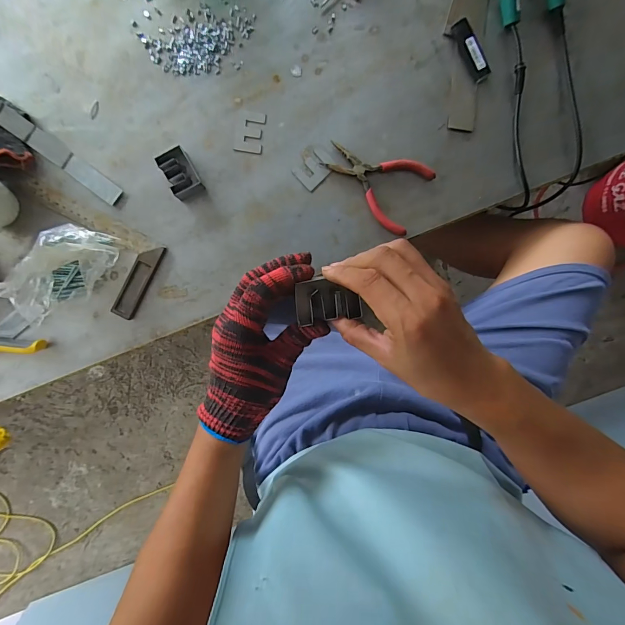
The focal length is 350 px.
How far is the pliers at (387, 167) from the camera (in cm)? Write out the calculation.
Opposite edges: (331, 141), (404, 235)
Physical span across the line of sight ≈ 16.6 cm
Span in the image = √((404 - 331)² + (235 - 141)²) = 119 px
Depth = focal length · physical span / span in the image = 350 · 16.6 / 119 = 48.8 cm
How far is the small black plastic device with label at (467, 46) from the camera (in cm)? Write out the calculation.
Opposite edges: (456, 22), (484, 79)
Physical span across the line of sight ≈ 8.7 cm
Span in the image = √((484 - 456)² + (79 - 22)²) = 64 px
Depth = focal length · physical span / span in the image = 350 · 8.7 / 64 = 47.6 cm
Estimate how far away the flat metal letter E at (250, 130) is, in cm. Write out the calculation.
Opposite edges: (253, 111), (247, 153)
Physical span across the line of sight ≈ 5.8 cm
Span in the image = √((253 - 247)² + (153 - 111)²) = 42 px
Depth = focal length · physical span / span in the image = 350 · 5.8 / 42 = 48.3 cm
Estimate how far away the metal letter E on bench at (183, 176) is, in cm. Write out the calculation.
Opposite edges: (167, 151), (192, 196)
Physical span across the line of sight ≈ 6.9 cm
Span in the image = √((192 - 167)² + (196 - 151)²) = 51 px
Depth = focal length · physical span / span in the image = 350 · 6.9 / 51 = 47.4 cm
